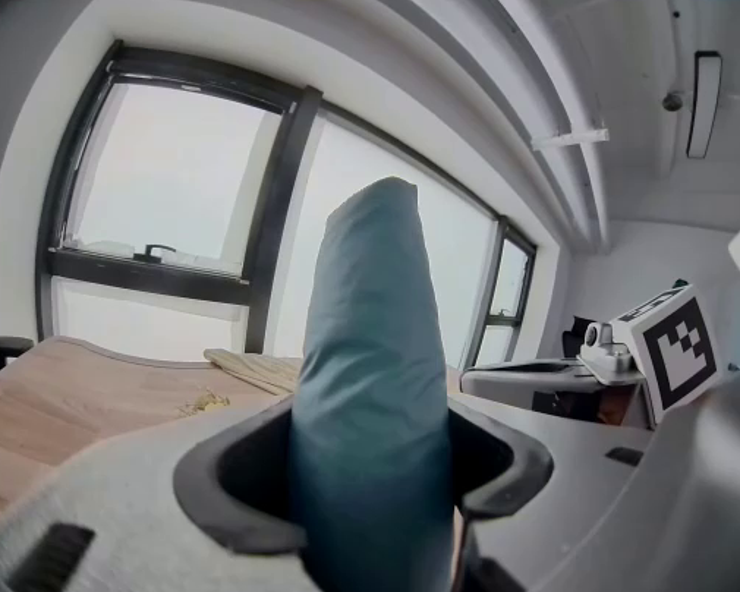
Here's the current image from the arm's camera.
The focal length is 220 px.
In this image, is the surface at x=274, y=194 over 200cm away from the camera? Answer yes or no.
No.
